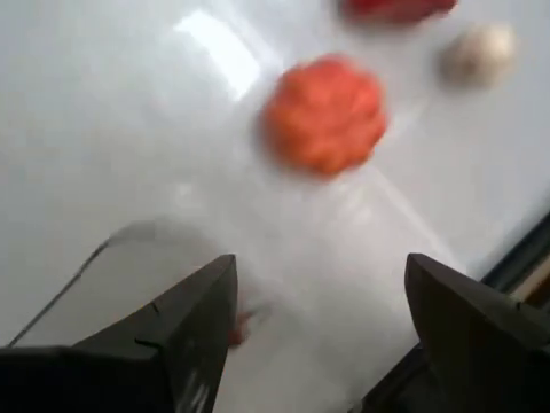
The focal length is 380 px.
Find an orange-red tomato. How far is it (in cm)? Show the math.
Location: (325, 115)
Endpoints: (296, 169), (356, 64)
Size in the image = sqrt((356 - 296)**2 + (169 - 64)**2) = 121 px
True size ~ 8.1 cm
Depth = focal length * true size / size in the image = 380 * 8.1 / 121 = 25.4 cm
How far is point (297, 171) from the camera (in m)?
0.29
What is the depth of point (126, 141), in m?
0.26
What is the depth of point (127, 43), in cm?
25.0
